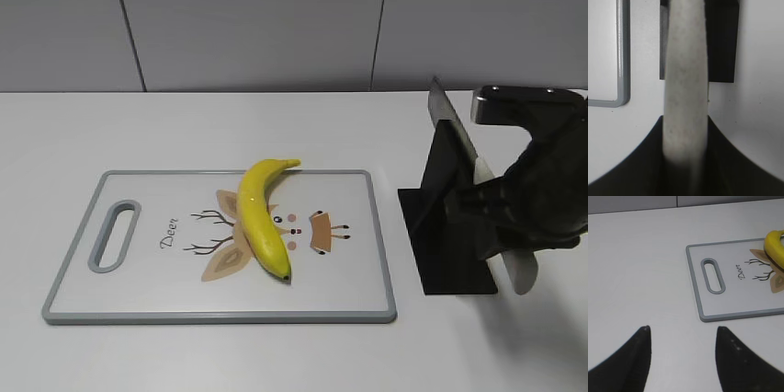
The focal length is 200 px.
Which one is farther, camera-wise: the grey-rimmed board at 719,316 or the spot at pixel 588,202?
the spot at pixel 588,202
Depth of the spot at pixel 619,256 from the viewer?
50.1 cm
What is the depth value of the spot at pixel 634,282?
44.7 cm
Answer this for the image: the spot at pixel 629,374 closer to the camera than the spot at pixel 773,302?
yep
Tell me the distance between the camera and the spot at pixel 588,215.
62.2 cm
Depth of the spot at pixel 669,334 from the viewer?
36.9 cm
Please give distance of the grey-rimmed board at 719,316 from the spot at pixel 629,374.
30.7 cm
